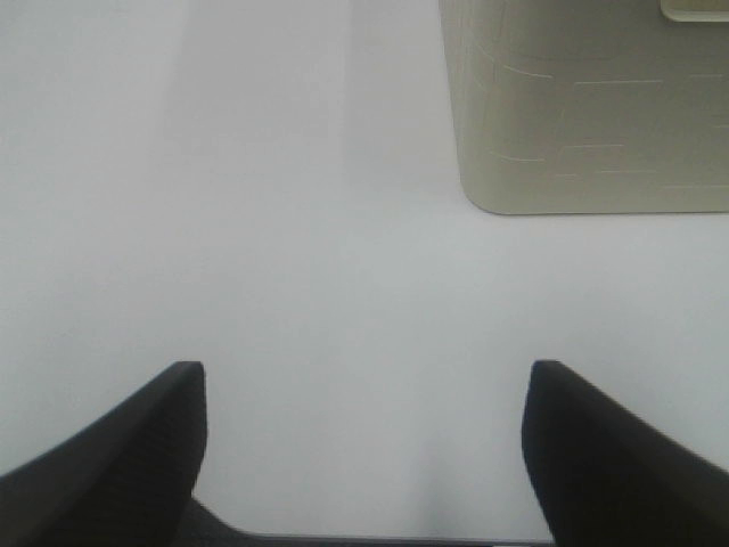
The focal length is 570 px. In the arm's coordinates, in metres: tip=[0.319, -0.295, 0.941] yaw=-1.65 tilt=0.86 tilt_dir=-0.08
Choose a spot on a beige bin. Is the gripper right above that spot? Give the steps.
Beige bin: at (592, 109)
Spot straight below the gripper: (355, 502)
Error right in the image ≈ 0.130 m
Error up in the image ≈ 0.191 m
Image right, in the arm's axes = (cos(yaw), sin(yaw)) = (cos(-1.65), sin(-1.65)) = (-0.079, -0.997)
Image up, in the arm's axes = (-sin(yaw), cos(yaw)) = (0.997, -0.079)
Move = error right · image right + error up · image up = 0.130 · (-0.079, -0.997) + 0.191 · (0.997, -0.079) = (0.180, -0.145) m
New position = tip + move = (0.319, -0.295) + (0.180, -0.145) = (0.499, -0.440) m
Length of the move = √(0.180² + (-0.145)²) = 0.231 m
Lined up (within 0.02 m)? 0.231 ≥ 0.02, so no
